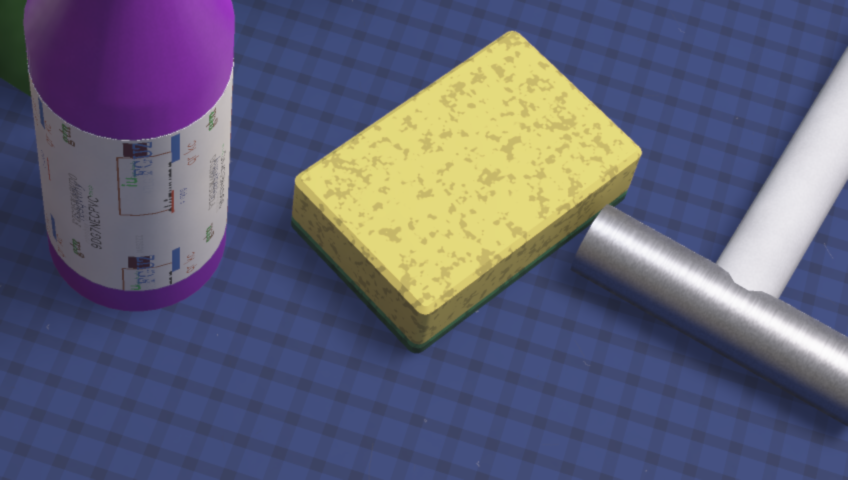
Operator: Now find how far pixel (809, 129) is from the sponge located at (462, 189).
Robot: ~13.5 cm
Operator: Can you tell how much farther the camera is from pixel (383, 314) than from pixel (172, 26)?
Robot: ~11.9 cm
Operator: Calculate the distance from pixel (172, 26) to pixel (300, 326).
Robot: ~15.2 cm
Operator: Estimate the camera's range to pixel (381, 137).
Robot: ~68.1 cm
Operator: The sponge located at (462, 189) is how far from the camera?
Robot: ~67.3 cm
